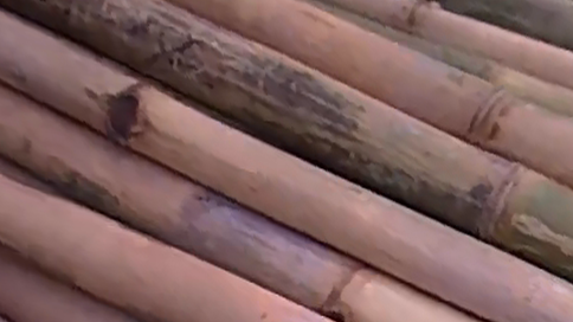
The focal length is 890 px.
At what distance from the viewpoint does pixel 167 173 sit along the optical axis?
0.731 meters

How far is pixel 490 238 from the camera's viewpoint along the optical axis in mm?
656

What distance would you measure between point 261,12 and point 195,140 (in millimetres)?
134

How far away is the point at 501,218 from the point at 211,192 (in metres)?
0.229

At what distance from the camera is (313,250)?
684mm

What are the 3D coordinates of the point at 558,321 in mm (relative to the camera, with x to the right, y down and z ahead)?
(190, 112, 603)

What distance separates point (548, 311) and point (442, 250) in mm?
86

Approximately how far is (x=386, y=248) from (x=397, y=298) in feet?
0.130

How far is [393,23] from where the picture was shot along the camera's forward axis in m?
0.980

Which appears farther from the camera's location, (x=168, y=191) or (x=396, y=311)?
(x=168, y=191)

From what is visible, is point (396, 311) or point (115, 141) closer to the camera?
point (396, 311)

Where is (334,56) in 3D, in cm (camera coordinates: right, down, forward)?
(4.2, -8.9, 77.0)

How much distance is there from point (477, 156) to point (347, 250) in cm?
12.1

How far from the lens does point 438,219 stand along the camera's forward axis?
0.662m

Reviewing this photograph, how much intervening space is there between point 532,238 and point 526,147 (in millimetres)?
80

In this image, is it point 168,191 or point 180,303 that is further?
point 168,191

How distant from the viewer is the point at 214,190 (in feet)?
2.344

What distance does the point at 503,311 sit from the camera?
24.38 inches

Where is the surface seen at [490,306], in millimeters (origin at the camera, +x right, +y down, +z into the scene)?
(146, 104, 623)

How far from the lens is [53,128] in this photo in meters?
0.772

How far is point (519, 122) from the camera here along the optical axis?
0.680 m
